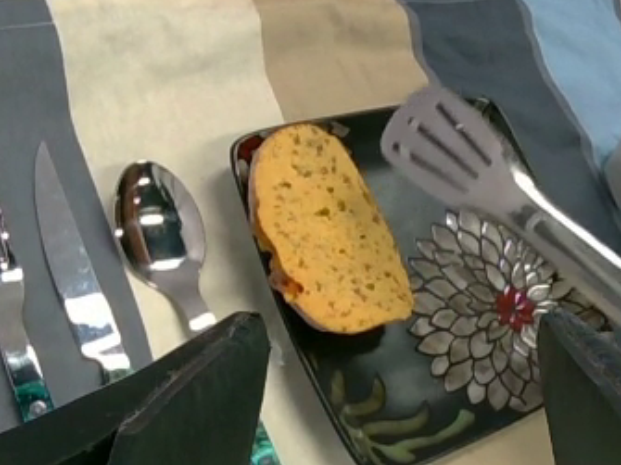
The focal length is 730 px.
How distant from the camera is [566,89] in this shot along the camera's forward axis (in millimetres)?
522

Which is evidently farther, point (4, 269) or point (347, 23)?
point (347, 23)

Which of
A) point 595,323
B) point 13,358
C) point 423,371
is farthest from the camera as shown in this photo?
point 595,323

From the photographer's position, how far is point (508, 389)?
38.9cm

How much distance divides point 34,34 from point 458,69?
0.26 meters

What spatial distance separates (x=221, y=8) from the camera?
1.390ft

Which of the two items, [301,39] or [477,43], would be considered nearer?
[301,39]

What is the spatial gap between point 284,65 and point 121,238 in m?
0.15

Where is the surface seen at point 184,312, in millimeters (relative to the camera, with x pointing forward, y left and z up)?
(360, 59, -38)

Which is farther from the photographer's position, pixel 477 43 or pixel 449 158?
pixel 477 43

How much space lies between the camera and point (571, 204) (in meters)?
0.48

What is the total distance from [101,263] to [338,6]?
220mm

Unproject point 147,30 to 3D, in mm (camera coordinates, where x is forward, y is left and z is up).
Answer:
(403, 84, 107)

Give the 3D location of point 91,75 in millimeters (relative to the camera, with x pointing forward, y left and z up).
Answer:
(388, 108, 79)

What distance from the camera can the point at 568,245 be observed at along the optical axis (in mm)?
306

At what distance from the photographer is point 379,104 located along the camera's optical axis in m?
0.45

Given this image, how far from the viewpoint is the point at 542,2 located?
1.799 feet

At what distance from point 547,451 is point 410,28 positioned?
0.28 m

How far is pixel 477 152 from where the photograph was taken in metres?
0.32

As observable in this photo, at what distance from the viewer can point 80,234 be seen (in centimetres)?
36.1

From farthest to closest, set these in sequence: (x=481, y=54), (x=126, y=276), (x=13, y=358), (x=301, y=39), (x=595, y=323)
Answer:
(x=481, y=54)
(x=301, y=39)
(x=595, y=323)
(x=126, y=276)
(x=13, y=358)

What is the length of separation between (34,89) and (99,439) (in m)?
0.32

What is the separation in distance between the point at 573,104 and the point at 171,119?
293mm
